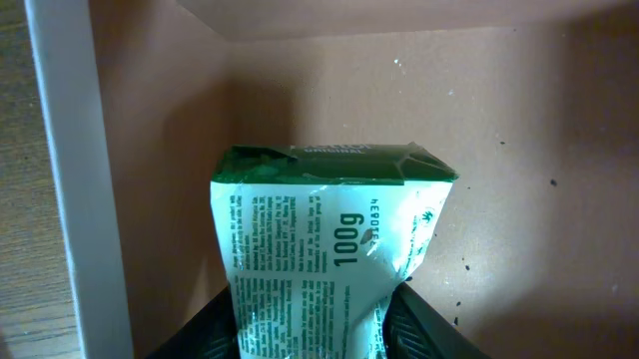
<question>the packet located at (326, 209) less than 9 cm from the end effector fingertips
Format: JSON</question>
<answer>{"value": true}</answer>
